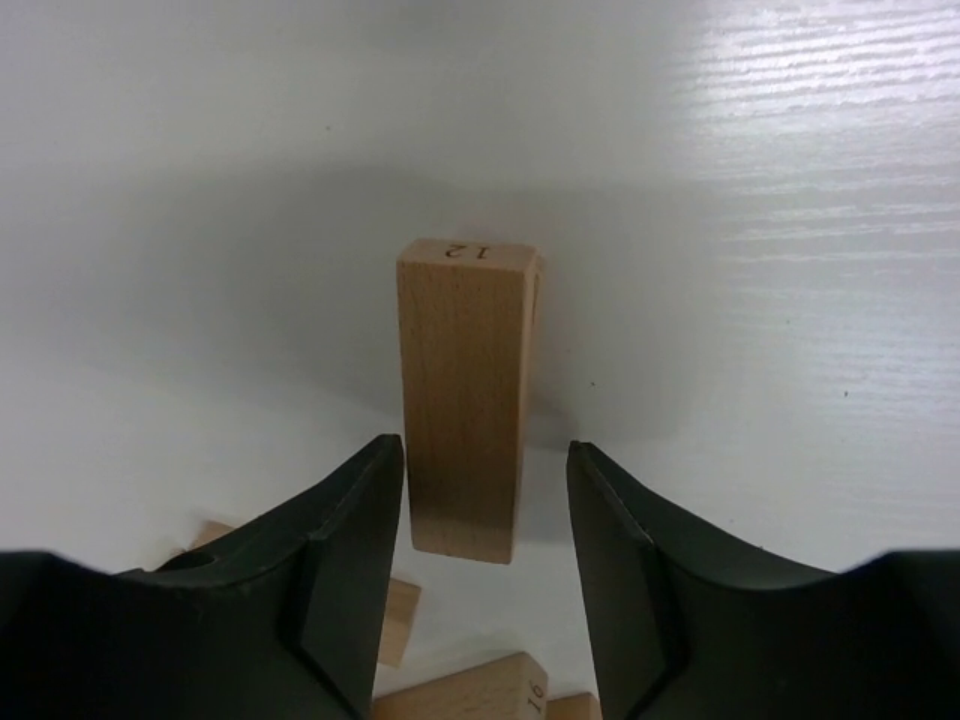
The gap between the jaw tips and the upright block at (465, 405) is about 30mm.
